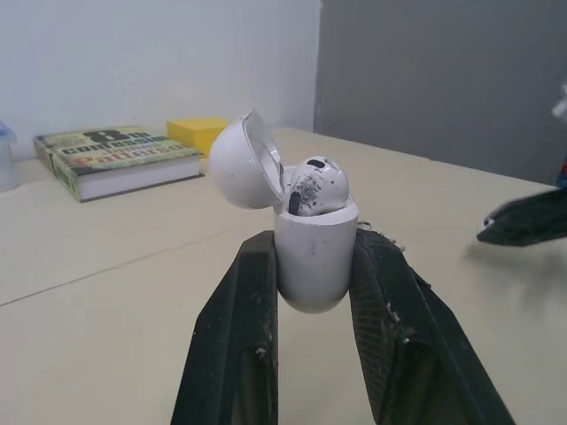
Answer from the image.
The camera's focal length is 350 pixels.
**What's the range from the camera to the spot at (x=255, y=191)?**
approx. 0.075 m

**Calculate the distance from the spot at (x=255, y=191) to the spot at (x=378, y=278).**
approx. 0.031 m

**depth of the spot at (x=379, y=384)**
approx. 0.067 m

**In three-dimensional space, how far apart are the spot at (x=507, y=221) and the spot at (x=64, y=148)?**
approx. 0.515 m

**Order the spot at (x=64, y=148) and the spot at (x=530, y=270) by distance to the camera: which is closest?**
the spot at (x=530, y=270)

